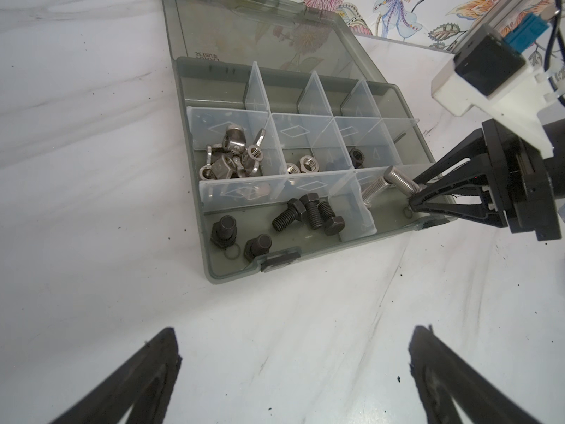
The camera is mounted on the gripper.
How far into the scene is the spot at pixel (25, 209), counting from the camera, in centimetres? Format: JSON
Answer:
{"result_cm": 18.9}
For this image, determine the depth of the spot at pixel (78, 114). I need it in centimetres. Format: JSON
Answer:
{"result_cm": 22.6}
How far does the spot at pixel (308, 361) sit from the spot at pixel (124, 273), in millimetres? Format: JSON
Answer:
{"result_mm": 168}
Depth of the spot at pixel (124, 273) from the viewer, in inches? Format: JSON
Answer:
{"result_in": 7.6}
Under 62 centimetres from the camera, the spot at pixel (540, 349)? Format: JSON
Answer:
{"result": true}
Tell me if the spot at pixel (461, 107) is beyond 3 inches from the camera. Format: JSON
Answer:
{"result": true}
